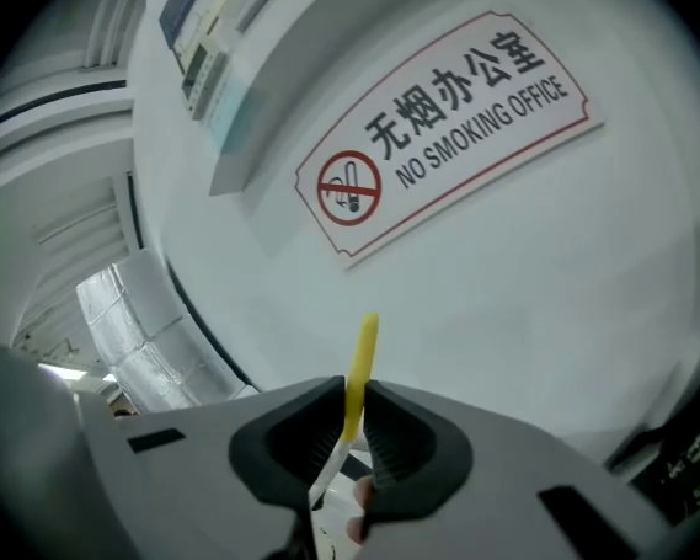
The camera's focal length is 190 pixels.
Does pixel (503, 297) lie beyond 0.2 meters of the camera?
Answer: no
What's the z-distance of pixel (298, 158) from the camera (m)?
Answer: 0.168
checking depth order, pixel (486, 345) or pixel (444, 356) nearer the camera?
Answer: pixel (486, 345)
